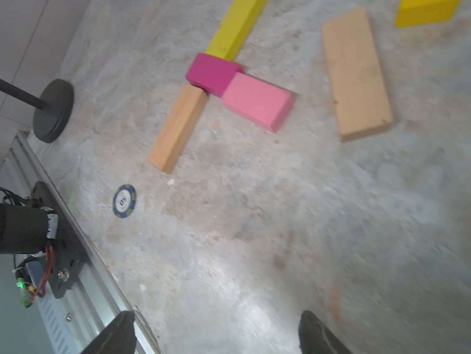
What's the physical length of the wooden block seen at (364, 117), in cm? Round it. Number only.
9
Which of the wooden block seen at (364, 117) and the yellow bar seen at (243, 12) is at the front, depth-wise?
wooden block
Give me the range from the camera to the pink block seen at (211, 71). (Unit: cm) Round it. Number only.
22
